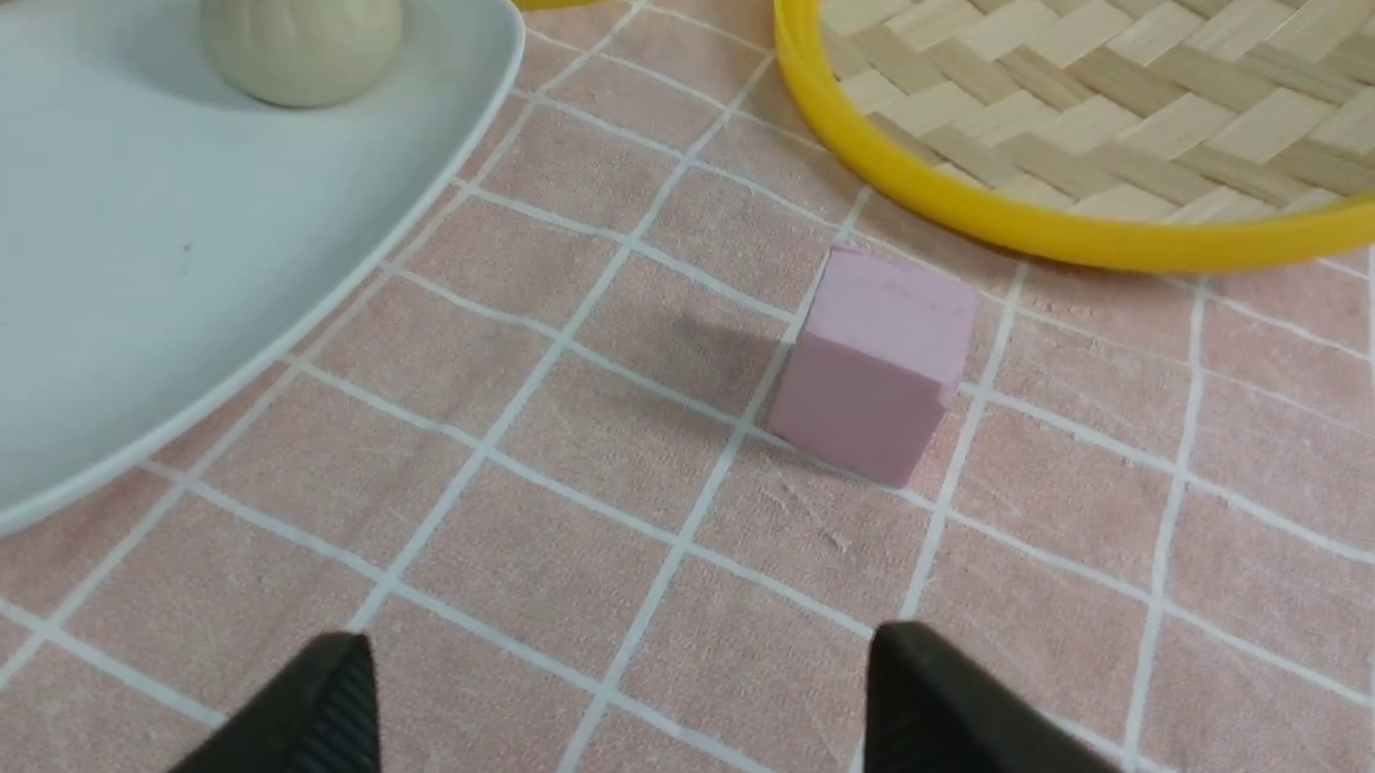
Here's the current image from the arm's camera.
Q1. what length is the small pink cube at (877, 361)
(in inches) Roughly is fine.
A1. ~2 in

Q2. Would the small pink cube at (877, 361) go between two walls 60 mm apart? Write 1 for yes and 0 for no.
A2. 1

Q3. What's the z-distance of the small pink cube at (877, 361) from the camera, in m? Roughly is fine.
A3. ~0.25 m

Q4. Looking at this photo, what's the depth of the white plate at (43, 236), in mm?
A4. ~279 mm

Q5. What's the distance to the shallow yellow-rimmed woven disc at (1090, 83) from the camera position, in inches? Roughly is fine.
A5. ~15 in

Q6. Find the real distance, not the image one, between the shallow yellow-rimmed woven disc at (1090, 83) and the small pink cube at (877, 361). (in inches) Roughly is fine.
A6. ~7 in

